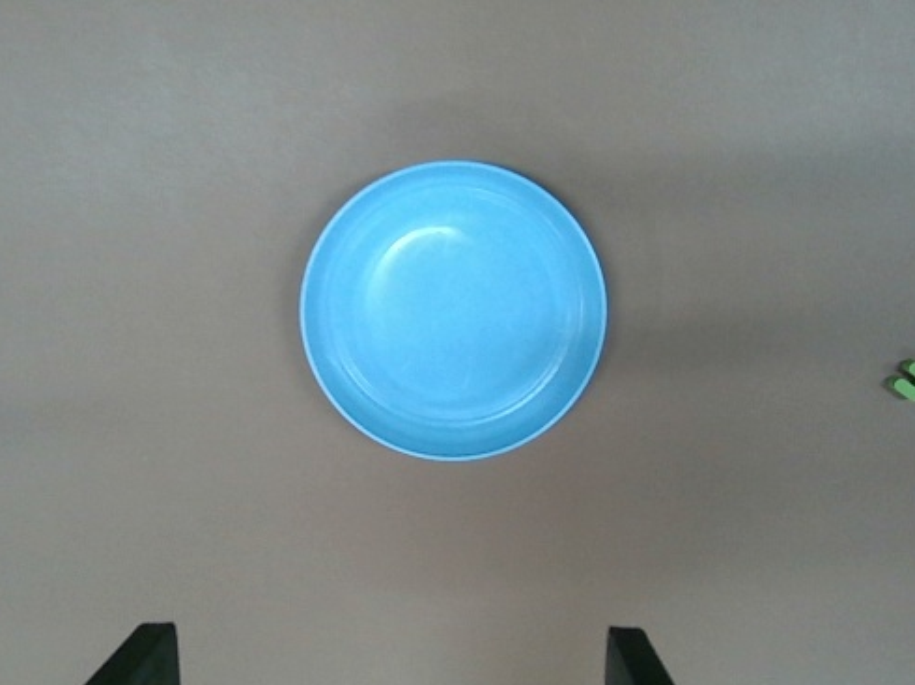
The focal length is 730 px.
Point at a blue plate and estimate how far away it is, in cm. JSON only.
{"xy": [454, 307], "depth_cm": 49.2}
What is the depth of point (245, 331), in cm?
50.6
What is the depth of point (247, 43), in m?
0.446
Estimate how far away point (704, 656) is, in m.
0.585
